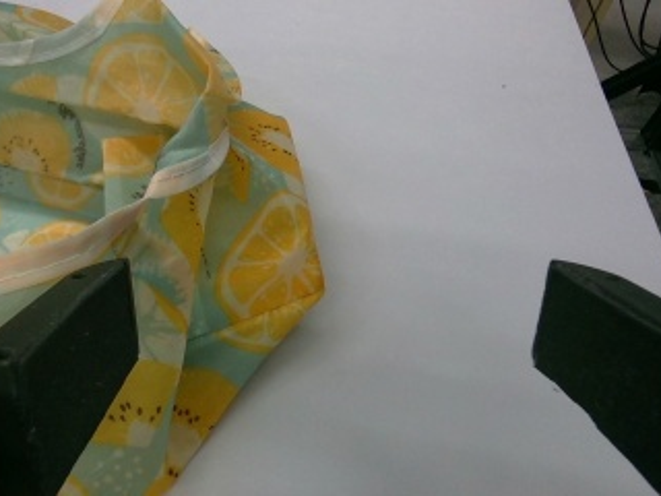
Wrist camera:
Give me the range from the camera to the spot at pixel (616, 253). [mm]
Around 202 mm
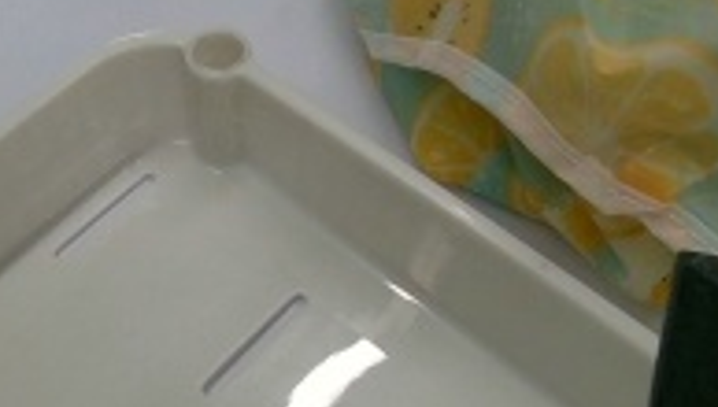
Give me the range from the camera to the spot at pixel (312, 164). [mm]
Around 196 mm
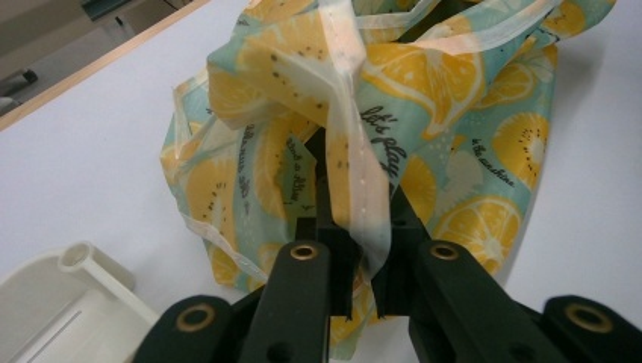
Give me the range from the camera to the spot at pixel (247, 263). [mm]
Around 121 mm
